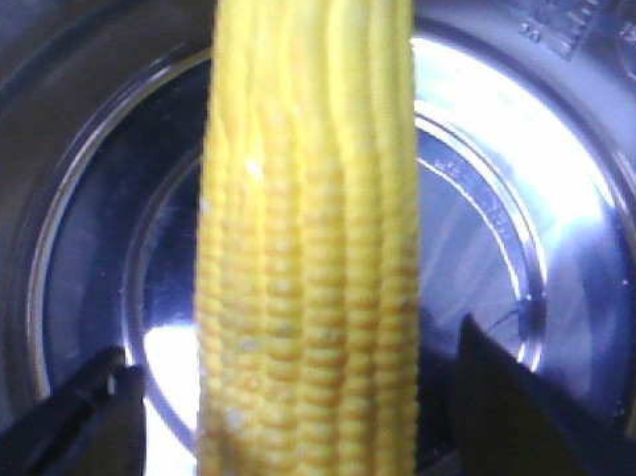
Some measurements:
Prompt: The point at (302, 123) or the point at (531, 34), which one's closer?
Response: point at (302, 123)

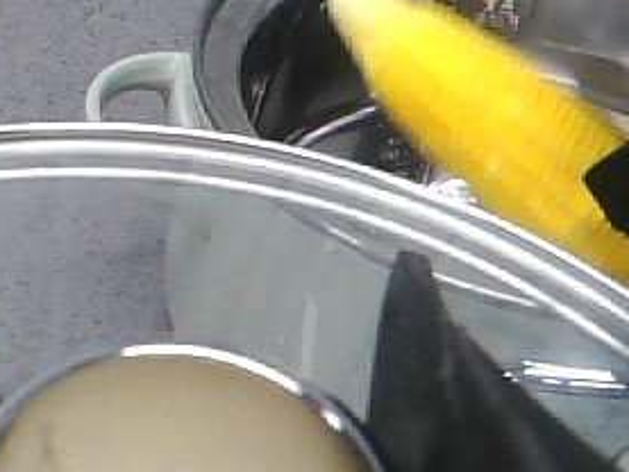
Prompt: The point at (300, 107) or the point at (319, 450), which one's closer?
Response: point at (319, 450)

